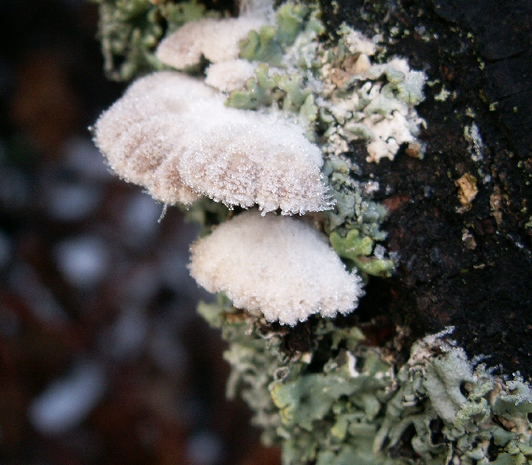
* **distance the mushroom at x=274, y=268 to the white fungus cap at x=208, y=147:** 0.6in
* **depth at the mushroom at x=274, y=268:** 2.9in
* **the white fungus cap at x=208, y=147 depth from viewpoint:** 2.6in
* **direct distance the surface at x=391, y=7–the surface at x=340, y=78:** 0.4in
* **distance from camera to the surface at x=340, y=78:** 3.1in
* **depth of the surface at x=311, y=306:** 2.8in
